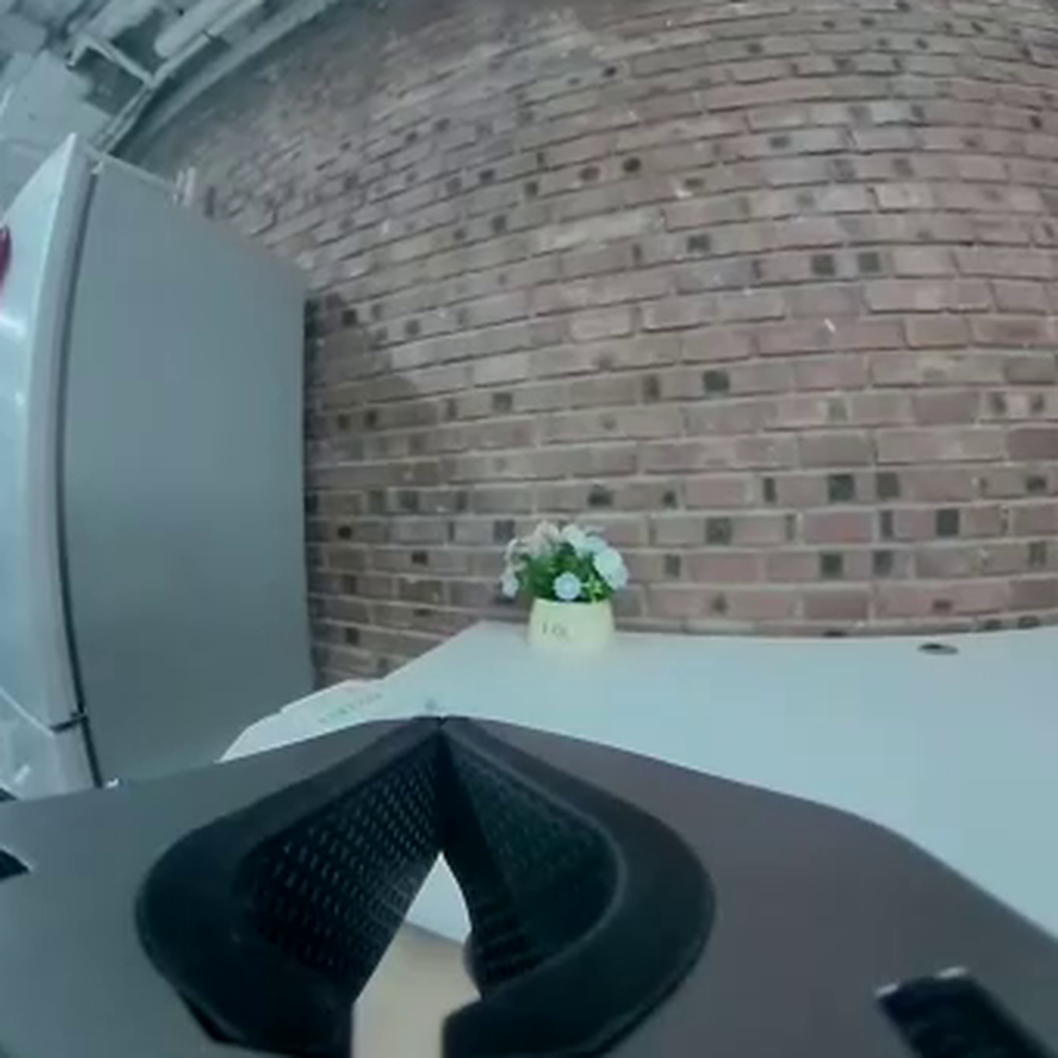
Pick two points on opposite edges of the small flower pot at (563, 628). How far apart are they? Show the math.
Physical size ≈ 11.8 cm
Edge pixels: (528, 624), (612, 628)
Size in the image = √((612 - 528)² + (628 - 624)²) = 84 px
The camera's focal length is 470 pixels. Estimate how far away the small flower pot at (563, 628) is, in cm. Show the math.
Depth = focal length · physical size / size in the image = 470 · 11.8 / 84 = 66.0 cm
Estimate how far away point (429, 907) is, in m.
0.216
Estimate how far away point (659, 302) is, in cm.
69.1
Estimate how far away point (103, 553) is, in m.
0.547
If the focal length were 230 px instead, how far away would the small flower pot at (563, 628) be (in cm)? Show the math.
Depth = focal length · physical size / size in the image = 230 · 11.8 / 84 = 32.3 cm
